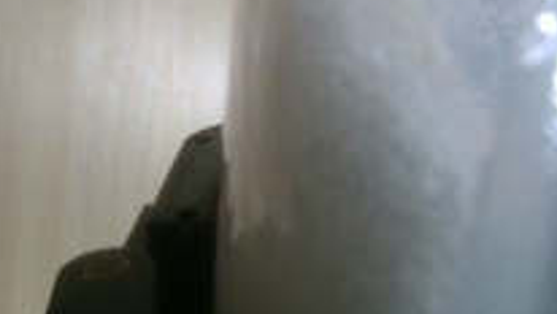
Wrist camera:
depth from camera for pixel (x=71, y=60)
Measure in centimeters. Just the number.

20.8

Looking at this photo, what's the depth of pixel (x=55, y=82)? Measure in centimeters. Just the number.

20.1

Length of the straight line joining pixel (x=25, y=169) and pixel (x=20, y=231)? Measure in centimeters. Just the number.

2.0

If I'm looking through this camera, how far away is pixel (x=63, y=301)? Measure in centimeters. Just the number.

6.6

